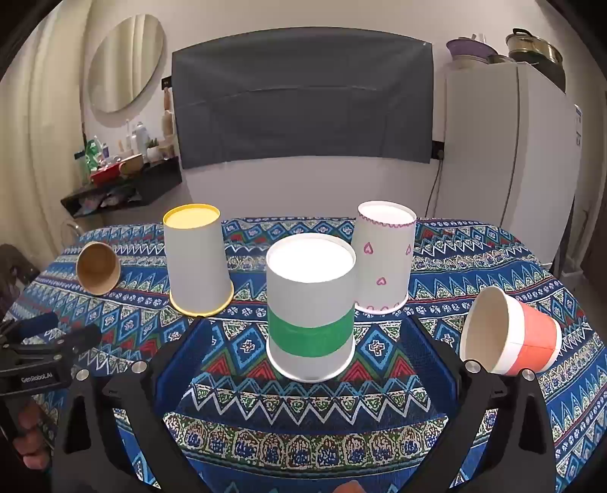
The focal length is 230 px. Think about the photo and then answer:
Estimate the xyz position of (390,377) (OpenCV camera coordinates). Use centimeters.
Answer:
(6.7, 9.6, 15.3)

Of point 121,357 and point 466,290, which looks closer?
point 121,357

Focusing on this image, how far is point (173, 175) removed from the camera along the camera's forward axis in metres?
0.91

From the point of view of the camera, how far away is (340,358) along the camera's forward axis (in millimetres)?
156

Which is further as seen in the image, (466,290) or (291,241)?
(466,290)

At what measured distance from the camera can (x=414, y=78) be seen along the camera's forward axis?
0.71 meters

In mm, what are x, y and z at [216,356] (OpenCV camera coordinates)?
(-74, 87, 173)

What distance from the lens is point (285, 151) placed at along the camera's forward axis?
90.9 cm

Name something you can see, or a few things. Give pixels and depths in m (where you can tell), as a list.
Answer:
- coral-banded cup [510, 332]
- patterned bench [304, 398]: 0.143 m
- heart-printed cup [384, 258]: 0.186 m
- yellow-rimmed cup [197, 262]: 0.185 m
- green-banded cup [310, 311]: 0.125 m

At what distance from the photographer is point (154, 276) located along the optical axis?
0.26m

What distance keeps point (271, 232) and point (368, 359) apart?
0.792ft

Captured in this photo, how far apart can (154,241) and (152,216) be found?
95.0 centimetres

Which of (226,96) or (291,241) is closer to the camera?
(291,241)

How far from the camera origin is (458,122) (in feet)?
2.33

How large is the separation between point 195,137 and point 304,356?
1057 millimetres

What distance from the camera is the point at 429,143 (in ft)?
2.82

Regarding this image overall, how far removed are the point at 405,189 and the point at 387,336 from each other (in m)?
0.96

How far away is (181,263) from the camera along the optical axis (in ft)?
0.60
